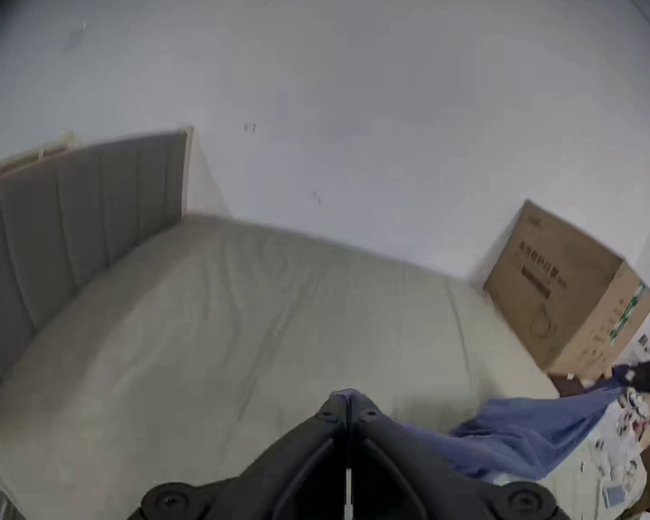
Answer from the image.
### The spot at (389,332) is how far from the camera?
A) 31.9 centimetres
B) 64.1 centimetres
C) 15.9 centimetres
B)

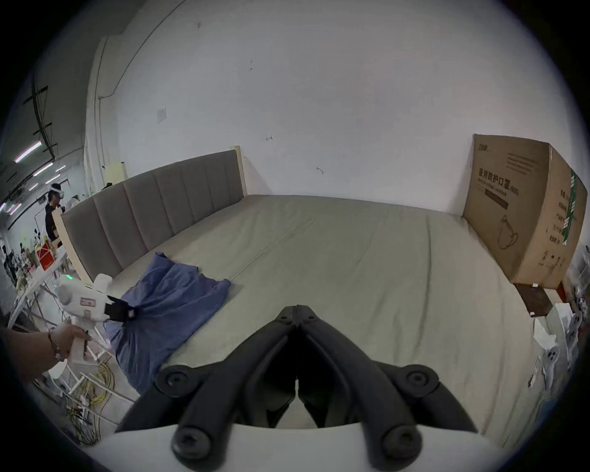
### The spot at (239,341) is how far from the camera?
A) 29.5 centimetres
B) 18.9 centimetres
A)

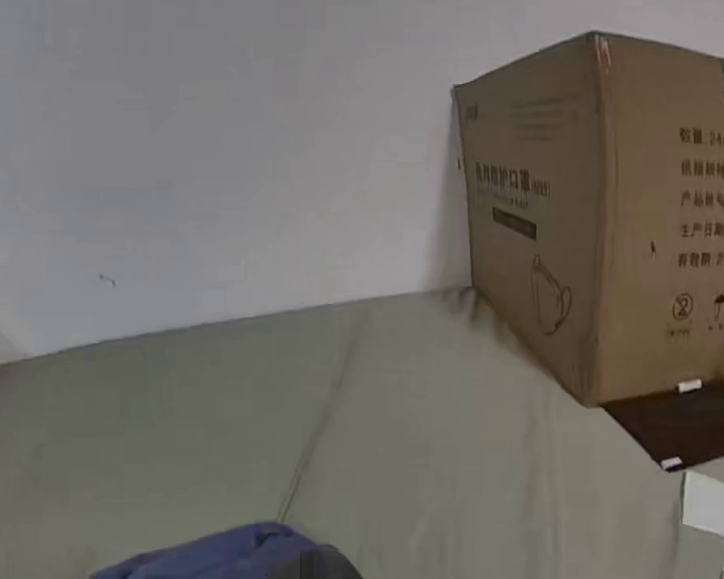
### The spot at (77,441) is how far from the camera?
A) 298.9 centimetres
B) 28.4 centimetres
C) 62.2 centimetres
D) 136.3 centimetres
C)

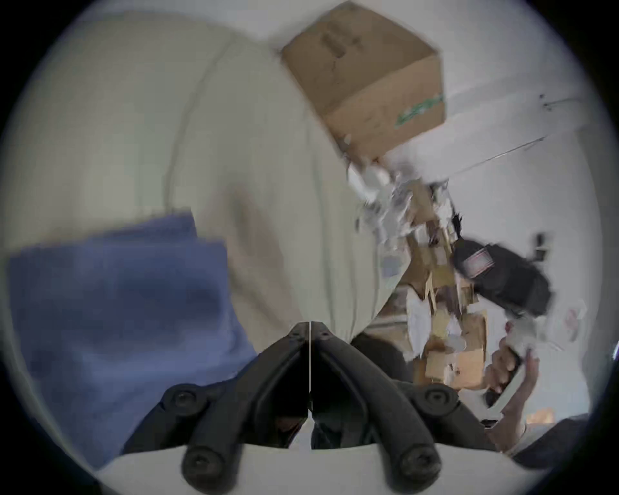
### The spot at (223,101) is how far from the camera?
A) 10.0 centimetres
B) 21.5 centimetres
B)

